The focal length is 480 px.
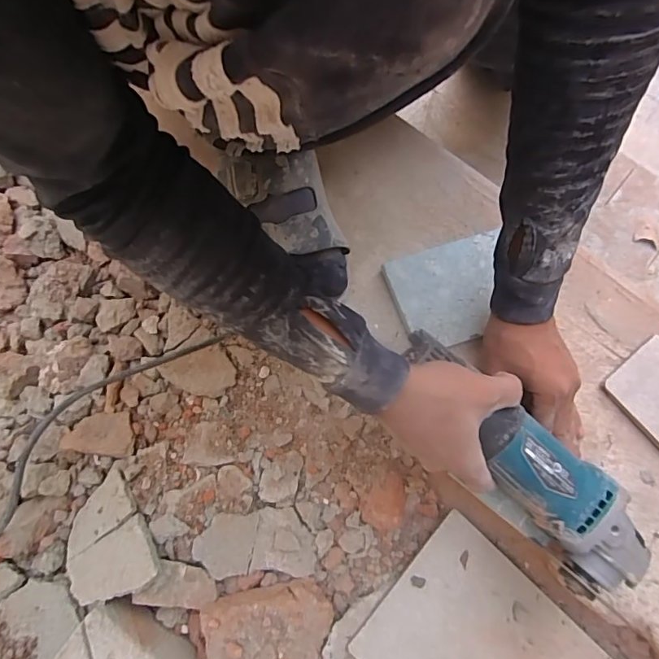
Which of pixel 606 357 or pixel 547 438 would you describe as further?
pixel 606 357

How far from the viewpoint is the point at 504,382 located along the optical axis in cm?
35.9

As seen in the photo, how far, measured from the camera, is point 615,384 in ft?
1.52

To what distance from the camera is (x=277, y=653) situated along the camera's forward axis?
41.2cm

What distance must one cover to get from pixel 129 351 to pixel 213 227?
0.27 metres

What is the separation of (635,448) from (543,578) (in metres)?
0.15

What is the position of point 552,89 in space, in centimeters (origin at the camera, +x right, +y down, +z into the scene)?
(13.9, -15.0, 30.1)

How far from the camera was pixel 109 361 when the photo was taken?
50.3 centimetres

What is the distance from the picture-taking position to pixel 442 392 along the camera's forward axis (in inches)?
13.18

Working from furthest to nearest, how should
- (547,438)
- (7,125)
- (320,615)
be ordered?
(320,615) → (547,438) → (7,125)

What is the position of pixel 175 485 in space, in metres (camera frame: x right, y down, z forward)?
(-0.149, 0.150, 0.467)

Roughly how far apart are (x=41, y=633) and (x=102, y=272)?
1.145 feet

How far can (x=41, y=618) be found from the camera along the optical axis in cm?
43.9

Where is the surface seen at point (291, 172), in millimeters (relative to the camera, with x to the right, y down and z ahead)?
(-35, -145, 442)

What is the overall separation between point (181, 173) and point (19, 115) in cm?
10.2

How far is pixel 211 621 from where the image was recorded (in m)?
0.42

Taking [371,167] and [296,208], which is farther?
[371,167]

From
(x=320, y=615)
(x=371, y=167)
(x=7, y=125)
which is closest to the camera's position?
(x=7, y=125)

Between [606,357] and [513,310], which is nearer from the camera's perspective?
[513,310]

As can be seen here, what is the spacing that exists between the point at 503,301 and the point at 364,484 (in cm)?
22.0

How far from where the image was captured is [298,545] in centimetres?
46.8

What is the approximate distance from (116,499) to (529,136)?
1.513 ft

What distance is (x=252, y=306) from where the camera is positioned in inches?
11.86
